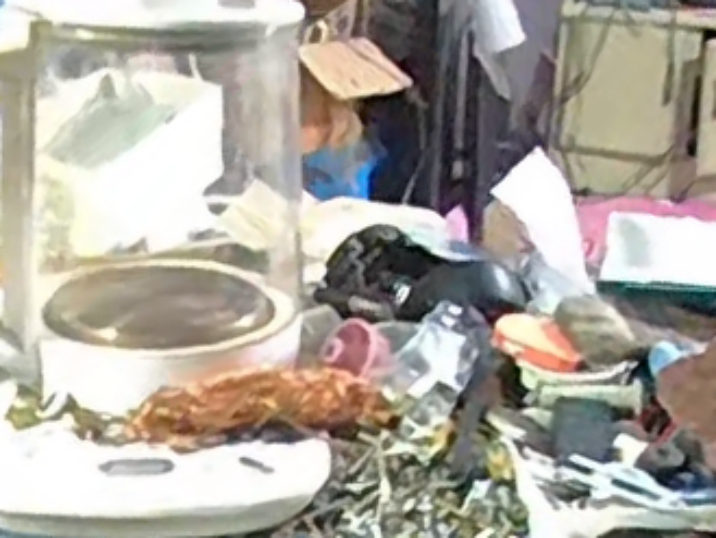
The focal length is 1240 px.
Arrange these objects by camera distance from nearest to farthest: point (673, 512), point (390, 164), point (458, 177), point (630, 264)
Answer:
1. point (673, 512)
2. point (630, 264)
3. point (390, 164)
4. point (458, 177)

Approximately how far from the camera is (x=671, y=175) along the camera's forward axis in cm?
283.1

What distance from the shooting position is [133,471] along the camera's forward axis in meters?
0.54

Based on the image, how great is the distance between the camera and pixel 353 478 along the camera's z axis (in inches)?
22.03

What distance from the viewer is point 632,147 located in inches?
109.67

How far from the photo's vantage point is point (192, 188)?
0.76 meters

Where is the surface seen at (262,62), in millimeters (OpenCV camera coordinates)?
(-45, -98, 589)

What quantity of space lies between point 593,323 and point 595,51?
2130mm

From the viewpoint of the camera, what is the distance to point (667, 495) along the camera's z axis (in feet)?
1.71

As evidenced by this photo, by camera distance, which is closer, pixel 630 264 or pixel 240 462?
pixel 240 462

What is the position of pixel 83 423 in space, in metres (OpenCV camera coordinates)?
(-0.125, 0.071, 0.570)

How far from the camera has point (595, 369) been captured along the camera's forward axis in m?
0.60

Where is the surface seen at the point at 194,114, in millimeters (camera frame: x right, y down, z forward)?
(-105, -100, 804)

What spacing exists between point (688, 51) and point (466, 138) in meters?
0.54

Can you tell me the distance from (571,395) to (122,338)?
0.704ft

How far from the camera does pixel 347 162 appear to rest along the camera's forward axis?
2156mm

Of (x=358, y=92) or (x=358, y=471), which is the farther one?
(x=358, y=92)

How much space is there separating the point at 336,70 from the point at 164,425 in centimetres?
147.7

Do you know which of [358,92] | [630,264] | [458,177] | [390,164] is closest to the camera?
[630,264]

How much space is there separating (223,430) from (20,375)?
10.2 centimetres

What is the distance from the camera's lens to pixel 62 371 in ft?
1.91

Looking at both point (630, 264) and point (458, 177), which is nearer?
point (630, 264)

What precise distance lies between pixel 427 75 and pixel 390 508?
1952mm
